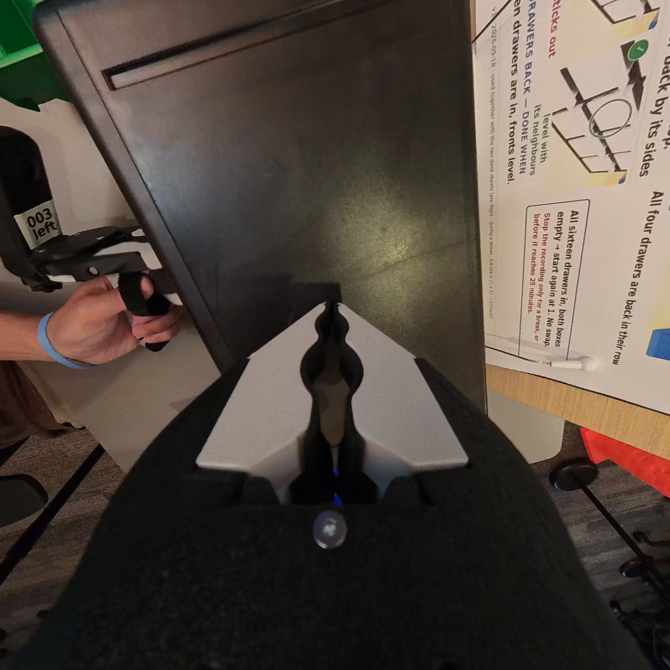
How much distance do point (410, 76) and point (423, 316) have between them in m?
0.108

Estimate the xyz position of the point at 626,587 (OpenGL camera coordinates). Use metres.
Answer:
(2.341, -2.025, -2.257)

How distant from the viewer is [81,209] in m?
0.305

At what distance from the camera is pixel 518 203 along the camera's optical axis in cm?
19.7

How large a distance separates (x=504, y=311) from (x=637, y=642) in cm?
392.3

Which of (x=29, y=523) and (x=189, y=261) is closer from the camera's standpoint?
(x=189, y=261)

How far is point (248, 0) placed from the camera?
0.101m

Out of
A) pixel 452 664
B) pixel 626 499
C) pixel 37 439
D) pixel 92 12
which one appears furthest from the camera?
pixel 626 499

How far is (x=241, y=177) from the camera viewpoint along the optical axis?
0.123m

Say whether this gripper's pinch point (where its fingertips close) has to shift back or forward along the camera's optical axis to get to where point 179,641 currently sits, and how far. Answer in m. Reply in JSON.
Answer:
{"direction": "back", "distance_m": 0.114}

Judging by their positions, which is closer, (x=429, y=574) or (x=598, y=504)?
(x=429, y=574)

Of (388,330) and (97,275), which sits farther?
(97,275)

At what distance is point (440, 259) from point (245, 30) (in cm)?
12.4

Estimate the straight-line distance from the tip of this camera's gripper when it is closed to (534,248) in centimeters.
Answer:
16.0

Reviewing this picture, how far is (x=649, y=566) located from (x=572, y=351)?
2052mm

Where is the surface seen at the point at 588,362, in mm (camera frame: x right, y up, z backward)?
(184, -20, -204)

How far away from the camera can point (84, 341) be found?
0.269m

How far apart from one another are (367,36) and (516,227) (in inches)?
6.20

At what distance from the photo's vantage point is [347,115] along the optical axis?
118 millimetres

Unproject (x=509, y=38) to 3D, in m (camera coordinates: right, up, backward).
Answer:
(0.102, 0.173, -0.164)

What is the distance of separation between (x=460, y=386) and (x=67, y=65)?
239mm

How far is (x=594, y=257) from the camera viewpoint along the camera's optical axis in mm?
180

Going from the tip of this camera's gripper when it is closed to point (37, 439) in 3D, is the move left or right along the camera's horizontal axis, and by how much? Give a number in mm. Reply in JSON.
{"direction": "left", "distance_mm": 1232}

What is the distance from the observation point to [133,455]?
0.451 metres

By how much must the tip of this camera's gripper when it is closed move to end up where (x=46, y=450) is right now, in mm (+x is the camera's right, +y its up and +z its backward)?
(-1223, -504, -1040)

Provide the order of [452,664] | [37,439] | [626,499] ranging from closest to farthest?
[452,664] → [37,439] → [626,499]

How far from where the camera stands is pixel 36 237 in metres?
0.237
